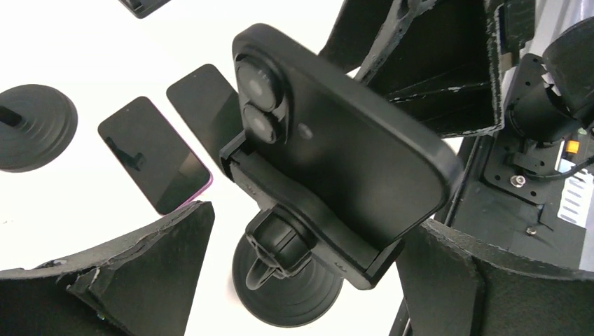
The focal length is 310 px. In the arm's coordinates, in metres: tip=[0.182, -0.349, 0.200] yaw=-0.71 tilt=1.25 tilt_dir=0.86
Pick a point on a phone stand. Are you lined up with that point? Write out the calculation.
Phone stand: pixel (38, 111)
Spot straight below the gripper: (297, 208)
Gap right in the image ≈ -0.310 m
Gap up in the image ≈ 0.157 m
Image right, in the arm's axes = (cos(yaw), sin(yaw)) = (cos(-0.71), sin(-0.71)) = (0.758, -0.652)
Image up, in the arm's axes = (-sin(yaw), cos(yaw)) = (0.652, 0.758)
Move = gap right * image right + gap up * image up = -0.310 * (0.758, -0.652) + 0.157 * (0.652, 0.758) = (-0.133, 0.321) m
Goal = tip + move = (0.182, -0.349) + (-0.133, 0.321) = (0.049, -0.028) m
Distance to move = sqrt((-0.133)^2 + 0.321^2) = 0.347 m
Lined up (within 0.02 m)? 0.347 >= 0.02, so no
